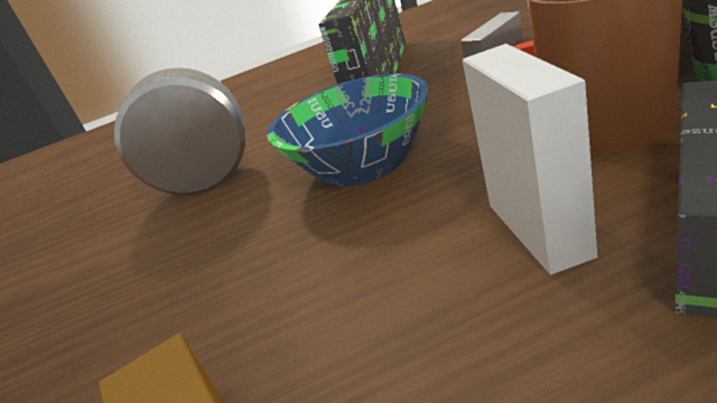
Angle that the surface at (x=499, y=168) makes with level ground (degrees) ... 90 deg
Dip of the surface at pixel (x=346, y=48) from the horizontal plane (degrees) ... 90 deg
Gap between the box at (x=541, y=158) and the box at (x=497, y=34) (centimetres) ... 19.6 cm
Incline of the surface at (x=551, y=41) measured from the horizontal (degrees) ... 88 deg
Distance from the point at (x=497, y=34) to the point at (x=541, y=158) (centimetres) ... 28.1 cm
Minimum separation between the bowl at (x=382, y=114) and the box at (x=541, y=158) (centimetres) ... 5.7 cm
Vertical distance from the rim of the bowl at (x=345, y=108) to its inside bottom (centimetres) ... 3.4 cm
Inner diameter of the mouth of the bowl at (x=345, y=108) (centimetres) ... 9.6 cm
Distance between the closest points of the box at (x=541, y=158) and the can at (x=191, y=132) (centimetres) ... 18.1 cm
